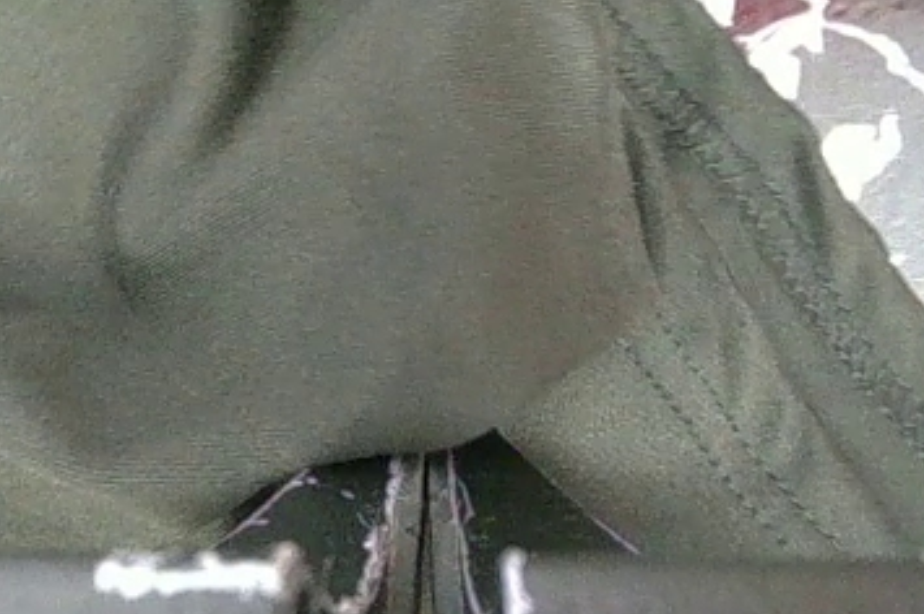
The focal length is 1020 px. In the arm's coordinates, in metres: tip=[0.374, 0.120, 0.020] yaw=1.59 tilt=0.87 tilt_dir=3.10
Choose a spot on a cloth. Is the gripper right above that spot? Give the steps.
Cloth: pixel (261, 123)
Going straight down, the gripper lands at: (421, 374)
Offset right in the image ≈ -0.022 m
Offset up in the image ≈ 0.036 m
Image right, in the arm's axes = (cos(yaw), sin(yaw)) = (cos(1.59), sin(1.59)) = (-0.019, 1.000)
Image up, in the arm's axes = (-sin(yaw), cos(yaw)) = (-1.000, -0.019)
Move = offset right × image right + offset up × image up = -0.022 × (-0.019, 1.000) + 0.036 × (-1.000, -0.019) = (-0.036, -0.023) m
Goal = tip + move = (0.374, 0.120) + (-0.036, -0.023) = (0.338, 0.097) m
Length of the move = √((-0.036)² + (-0.023)²) = 0.043 m
Lined up (within 0.02 m)? 0.043 ≥ 0.02, so no
